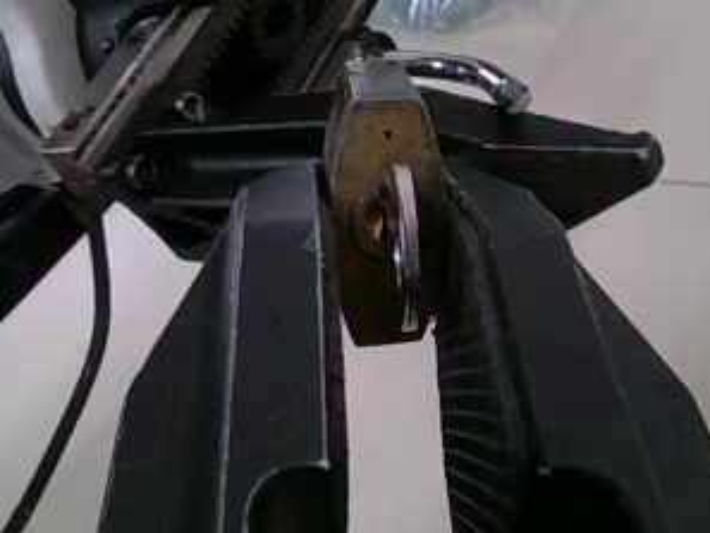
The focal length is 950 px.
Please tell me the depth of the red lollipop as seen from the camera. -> I can't answer that: there isn't a red lollipop in the photo.
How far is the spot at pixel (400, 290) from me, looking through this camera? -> Maybe 90 mm.
